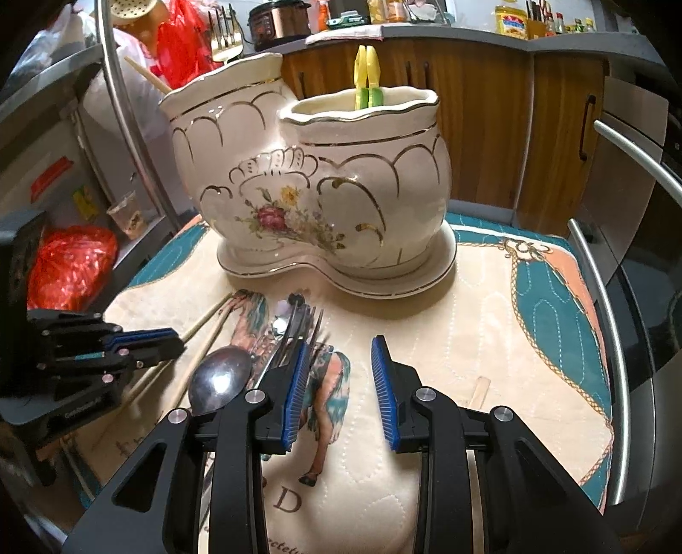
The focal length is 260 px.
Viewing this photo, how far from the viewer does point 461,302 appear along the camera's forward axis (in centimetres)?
15.6

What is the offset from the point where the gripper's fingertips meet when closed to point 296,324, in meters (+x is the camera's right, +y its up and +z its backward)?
(-0.030, 0.010, -0.036)

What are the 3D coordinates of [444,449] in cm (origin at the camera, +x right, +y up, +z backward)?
(2.7, -4.4, -5.5)

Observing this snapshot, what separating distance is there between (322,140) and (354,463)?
0.476ft

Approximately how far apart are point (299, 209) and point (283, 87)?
7.8 centimetres

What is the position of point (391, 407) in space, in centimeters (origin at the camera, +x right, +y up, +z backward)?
(1.6, -4.1, -7.8)

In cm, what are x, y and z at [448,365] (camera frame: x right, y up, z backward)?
(5.8, -4.5, -13.0)

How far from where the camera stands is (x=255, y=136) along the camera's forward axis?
0.376 ft

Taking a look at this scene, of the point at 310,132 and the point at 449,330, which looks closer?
the point at 310,132

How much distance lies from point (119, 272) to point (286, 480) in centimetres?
49.6

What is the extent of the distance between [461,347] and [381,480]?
8.4 centimetres

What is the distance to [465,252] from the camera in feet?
0.603

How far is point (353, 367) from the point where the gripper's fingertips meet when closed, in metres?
0.017

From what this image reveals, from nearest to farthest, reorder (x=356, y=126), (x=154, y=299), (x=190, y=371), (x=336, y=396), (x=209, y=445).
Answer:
(x=209, y=445) < (x=356, y=126) < (x=336, y=396) < (x=190, y=371) < (x=154, y=299)

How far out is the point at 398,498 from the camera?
8.8cm

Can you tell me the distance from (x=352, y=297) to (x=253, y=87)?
0.142 metres

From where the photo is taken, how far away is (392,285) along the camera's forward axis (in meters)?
0.150

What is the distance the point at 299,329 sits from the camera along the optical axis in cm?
16.2

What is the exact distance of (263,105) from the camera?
110mm

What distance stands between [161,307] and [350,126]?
216mm

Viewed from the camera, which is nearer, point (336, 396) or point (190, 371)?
point (336, 396)

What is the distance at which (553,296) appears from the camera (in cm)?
14.2

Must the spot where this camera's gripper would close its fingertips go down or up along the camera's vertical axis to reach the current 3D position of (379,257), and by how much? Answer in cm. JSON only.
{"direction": "up", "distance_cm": 4.9}

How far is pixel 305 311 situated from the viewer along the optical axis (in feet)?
0.551

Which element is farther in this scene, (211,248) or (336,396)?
(211,248)

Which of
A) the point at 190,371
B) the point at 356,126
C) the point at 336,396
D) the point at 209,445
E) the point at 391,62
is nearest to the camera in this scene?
the point at 209,445

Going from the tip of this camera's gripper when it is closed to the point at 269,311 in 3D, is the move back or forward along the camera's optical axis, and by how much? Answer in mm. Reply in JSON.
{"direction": "forward", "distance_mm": 48}
